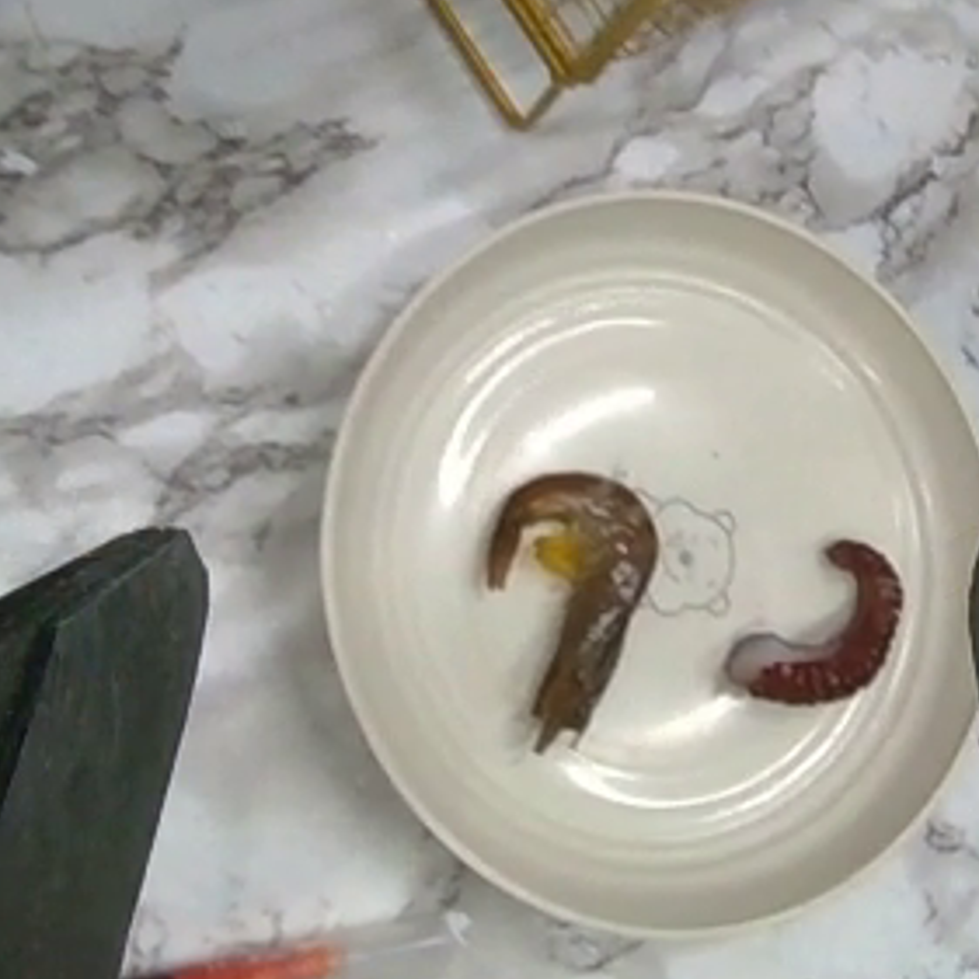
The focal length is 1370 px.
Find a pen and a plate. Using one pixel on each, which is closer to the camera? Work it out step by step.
Pen: pixel (235, 970), depth ≈ 32.1 cm
Plate: pixel (740, 360), depth ≈ 41.0 cm
Compare the depths: 32.1 < 41.0
Closer: pen
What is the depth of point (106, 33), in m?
0.361
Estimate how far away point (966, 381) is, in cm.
44.3
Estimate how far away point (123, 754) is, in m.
0.126
